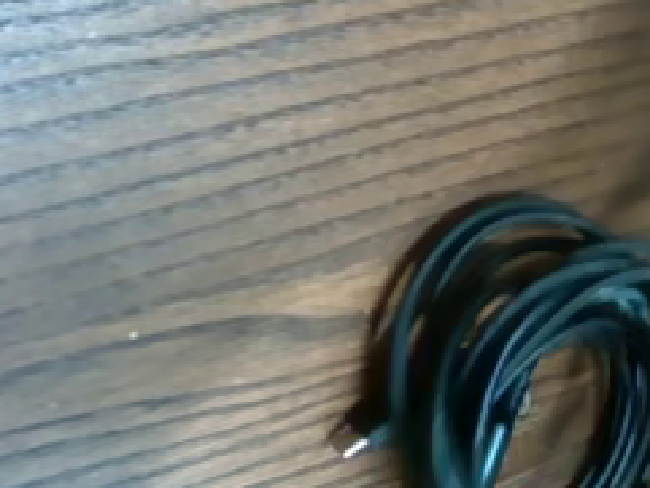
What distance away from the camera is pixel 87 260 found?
0.597ft

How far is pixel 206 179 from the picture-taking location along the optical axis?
19.0 centimetres

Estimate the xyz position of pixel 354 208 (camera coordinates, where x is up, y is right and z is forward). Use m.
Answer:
(0.008, 0.008, 0.208)

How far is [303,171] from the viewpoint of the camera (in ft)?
0.658

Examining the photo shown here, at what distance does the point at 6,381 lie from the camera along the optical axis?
7.08 inches

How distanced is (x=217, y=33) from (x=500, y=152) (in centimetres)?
8.0

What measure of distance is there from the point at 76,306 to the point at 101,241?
0.013 m

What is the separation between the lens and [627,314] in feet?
0.783

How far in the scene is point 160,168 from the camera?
0.185 metres

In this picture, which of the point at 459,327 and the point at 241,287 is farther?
the point at 459,327

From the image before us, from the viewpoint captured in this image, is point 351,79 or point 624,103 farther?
point 624,103

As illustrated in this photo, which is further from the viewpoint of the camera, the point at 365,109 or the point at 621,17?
the point at 621,17

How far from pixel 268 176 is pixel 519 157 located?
0.234 feet

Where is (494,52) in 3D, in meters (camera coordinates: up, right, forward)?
(0.048, 0.043, 0.219)

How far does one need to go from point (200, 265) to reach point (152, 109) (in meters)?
0.033

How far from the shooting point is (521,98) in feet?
0.742

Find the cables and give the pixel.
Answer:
(532, 421)

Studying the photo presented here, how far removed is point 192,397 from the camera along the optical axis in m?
0.198
